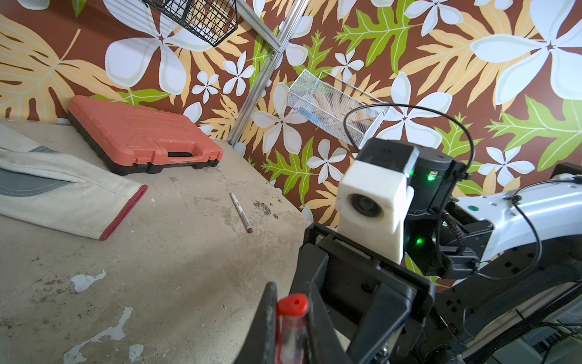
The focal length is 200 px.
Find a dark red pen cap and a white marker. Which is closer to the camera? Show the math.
Dark red pen cap: at (294, 305), depth ≈ 7.4 cm
White marker: at (237, 205), depth ≈ 51.0 cm
Compare the depths: 7.4 < 51.0
Closer: dark red pen cap
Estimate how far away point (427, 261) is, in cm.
22.1
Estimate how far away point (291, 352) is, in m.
0.072
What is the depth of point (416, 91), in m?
0.587
